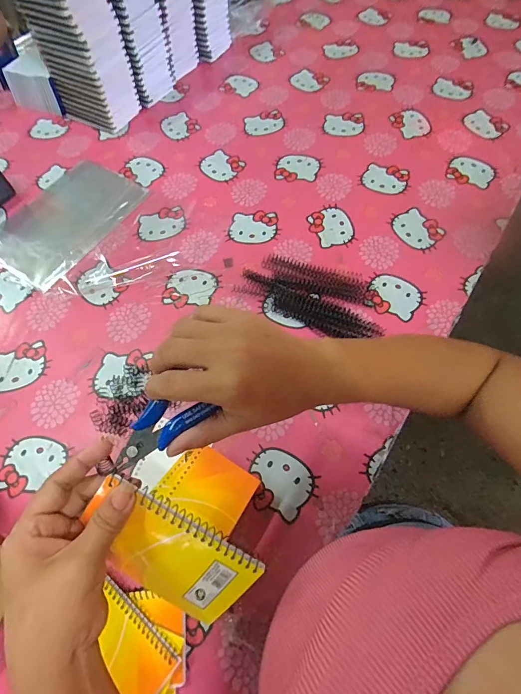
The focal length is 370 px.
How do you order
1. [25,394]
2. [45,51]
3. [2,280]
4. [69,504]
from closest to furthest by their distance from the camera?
[69,504]
[25,394]
[2,280]
[45,51]

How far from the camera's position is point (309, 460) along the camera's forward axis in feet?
1.514

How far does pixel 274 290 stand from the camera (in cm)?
56.4

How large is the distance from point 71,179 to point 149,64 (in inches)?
11.33

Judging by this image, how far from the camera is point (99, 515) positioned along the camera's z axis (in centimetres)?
24.3

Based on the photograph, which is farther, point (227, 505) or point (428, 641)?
point (227, 505)

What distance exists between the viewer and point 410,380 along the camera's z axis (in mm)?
311

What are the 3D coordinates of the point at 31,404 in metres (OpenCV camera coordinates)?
(-0.312, 0.078, 0.503)

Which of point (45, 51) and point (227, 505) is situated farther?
point (45, 51)

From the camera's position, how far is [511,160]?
2.263 feet

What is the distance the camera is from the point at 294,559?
416mm

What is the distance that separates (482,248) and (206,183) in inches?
19.16

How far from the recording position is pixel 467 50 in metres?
0.848

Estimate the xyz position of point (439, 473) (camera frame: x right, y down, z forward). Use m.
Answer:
(0.595, 0.421, 1.225)

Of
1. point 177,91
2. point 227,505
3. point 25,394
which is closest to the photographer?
point 227,505

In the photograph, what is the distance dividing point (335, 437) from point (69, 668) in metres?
0.340

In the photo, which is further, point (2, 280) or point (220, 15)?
point (220, 15)

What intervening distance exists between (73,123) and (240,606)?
924mm

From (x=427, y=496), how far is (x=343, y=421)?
0.976m

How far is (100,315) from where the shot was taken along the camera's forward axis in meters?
0.564

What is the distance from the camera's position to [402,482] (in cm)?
126.0

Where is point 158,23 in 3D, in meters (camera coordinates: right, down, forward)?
(-0.196, -0.627, 0.714)

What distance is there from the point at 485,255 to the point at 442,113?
362 millimetres
